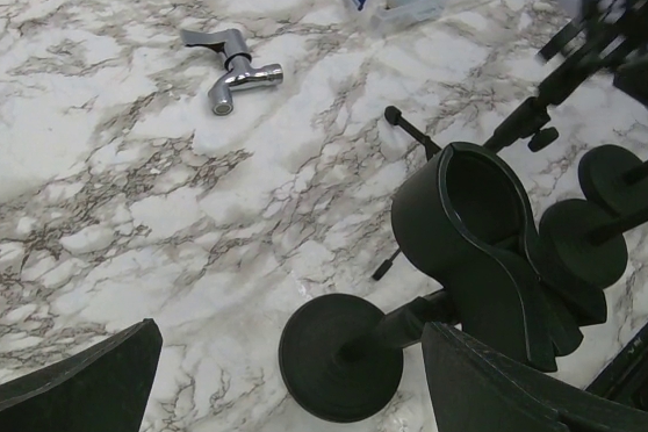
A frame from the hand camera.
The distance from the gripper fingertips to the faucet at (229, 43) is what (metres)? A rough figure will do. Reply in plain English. approx 0.39 metres
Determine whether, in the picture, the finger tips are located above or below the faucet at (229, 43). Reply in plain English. The finger tips appear below the faucet at (229, 43) in the picture.
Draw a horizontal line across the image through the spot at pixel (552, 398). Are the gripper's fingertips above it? yes
